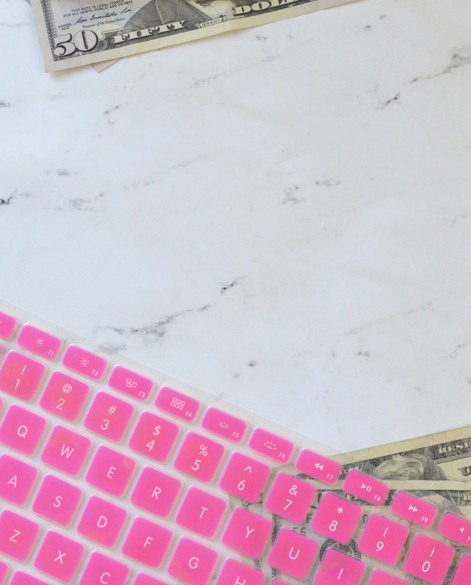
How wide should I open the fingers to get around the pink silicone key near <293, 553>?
0.018 meters
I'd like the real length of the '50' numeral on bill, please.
0.019 meters
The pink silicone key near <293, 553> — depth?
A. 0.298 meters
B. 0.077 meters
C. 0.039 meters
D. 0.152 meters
A
